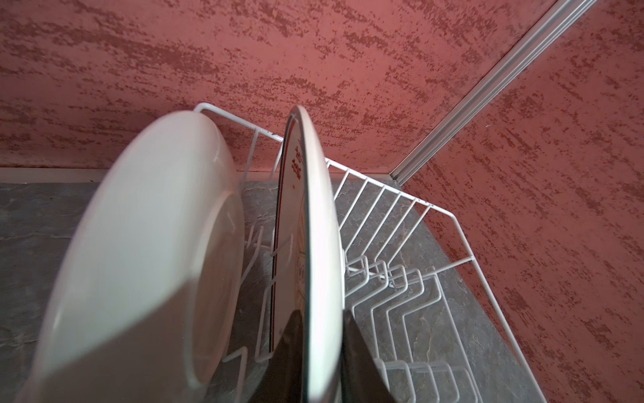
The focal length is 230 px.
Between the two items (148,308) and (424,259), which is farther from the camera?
(424,259)

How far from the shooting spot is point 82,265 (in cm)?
5.9

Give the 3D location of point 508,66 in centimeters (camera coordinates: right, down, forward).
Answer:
(35.0, -22.2, 41.6)

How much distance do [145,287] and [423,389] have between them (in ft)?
1.070

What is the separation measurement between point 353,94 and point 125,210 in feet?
1.000

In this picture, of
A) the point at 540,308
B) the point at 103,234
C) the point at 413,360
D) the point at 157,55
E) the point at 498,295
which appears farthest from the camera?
the point at 498,295

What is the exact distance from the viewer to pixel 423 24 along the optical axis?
27.8cm

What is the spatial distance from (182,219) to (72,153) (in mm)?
236

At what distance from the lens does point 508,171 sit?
44.5cm

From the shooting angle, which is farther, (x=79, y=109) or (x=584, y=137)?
(x=584, y=137)

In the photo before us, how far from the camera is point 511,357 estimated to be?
38.5cm

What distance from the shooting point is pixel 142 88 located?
0.202 metres

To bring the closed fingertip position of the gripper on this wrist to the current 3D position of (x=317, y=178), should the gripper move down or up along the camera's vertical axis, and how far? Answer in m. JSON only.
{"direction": "up", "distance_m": 0.056}

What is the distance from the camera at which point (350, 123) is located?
1.200 ft

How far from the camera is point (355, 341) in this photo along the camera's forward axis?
69 millimetres

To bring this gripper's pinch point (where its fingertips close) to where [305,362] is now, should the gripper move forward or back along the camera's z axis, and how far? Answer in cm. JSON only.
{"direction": "back", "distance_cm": 3.6}

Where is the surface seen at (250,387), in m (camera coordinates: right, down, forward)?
(-0.056, 0.148, 0.187)

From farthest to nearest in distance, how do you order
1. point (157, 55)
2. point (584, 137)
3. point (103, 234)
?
1. point (584, 137)
2. point (157, 55)
3. point (103, 234)

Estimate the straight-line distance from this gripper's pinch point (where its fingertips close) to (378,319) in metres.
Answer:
0.235

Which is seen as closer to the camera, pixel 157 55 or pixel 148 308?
pixel 148 308

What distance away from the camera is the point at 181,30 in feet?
0.593

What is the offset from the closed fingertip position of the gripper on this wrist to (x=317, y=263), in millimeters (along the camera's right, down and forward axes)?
(1, -33, -32)

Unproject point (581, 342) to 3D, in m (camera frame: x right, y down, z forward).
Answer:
(0.445, 0.232, 0.382)

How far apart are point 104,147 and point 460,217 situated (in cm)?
61.8

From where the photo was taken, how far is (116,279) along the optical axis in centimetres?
6.5

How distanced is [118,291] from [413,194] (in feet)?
2.020

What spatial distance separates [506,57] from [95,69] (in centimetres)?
59.1
